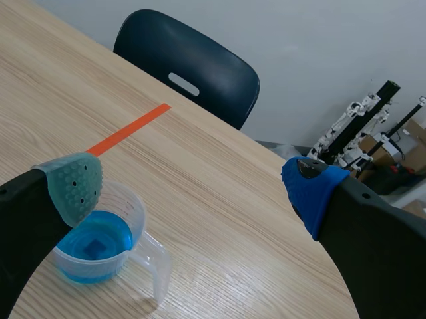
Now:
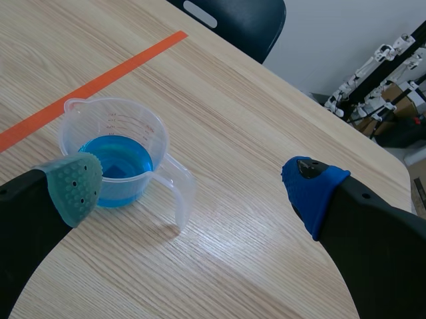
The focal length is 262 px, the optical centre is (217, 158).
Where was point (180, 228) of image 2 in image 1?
[158, 302]
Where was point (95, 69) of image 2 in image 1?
[83, 143]
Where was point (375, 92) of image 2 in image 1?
[352, 143]
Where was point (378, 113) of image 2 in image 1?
[357, 164]
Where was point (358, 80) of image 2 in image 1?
[335, 133]
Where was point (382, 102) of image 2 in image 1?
[360, 152]
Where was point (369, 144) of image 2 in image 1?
hidden
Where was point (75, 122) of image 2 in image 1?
hidden
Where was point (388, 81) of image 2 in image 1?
[362, 133]
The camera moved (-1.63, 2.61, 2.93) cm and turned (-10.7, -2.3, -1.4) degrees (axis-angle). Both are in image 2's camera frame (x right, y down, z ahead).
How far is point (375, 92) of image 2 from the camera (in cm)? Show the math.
In image 1: (352, 143)
Lens distortion: small
Corrected for the turn = (352, 143) rotated by (10.7, 2.3, 1.4) degrees = (371, 96)
Shift in x = 371 - 375 = -4 px, too small to triangulate
Estimated depth ≈ 167.0 cm
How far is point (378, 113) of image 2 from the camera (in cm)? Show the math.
In image 1: (357, 164)
Lens distortion: small
Corrected for the turn = (357, 164) rotated by (10.7, 2.3, 1.4) degrees = (373, 118)
Shift in x = 373 - 378 = -5 px, too small to triangulate
Estimated depth ≈ 148.4 cm
